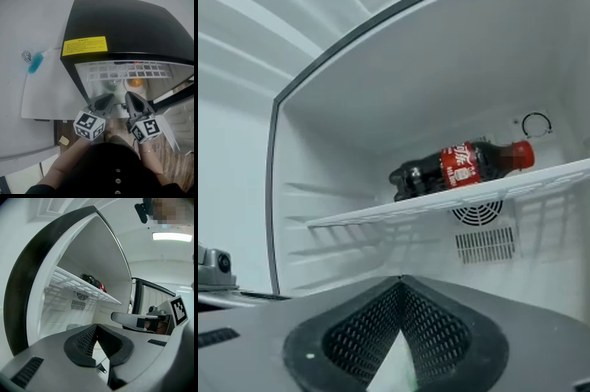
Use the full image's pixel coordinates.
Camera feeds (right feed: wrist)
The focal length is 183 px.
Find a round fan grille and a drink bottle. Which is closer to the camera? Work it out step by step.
Round fan grille: at (478, 211), depth ≈ 26.1 cm
Drink bottle: at (463, 167), depth ≈ 17.3 cm
Compare the depths: 17.3 < 26.1
Closer to the camera: drink bottle
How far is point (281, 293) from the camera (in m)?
0.16
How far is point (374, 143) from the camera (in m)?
0.33
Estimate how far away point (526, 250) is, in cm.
23.3
